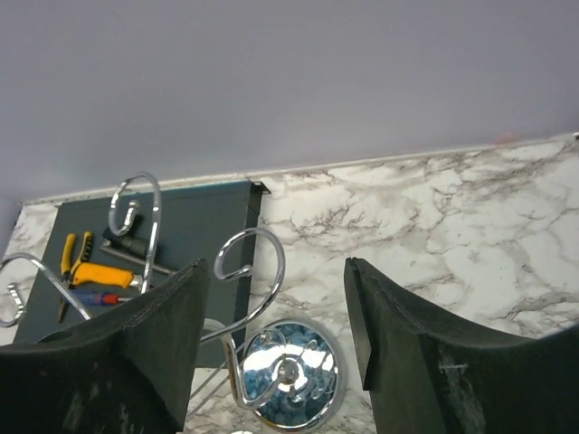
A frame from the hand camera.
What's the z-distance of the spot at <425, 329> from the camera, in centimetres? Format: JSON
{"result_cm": 7.4}

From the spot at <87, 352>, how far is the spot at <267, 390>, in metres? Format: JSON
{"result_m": 0.432}

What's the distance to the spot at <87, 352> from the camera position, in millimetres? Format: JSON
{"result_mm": 63}

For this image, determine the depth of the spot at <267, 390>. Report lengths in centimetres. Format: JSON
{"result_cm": 44.9}

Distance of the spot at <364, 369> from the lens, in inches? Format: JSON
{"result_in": 4.7}

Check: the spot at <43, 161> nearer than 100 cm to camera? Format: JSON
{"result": true}

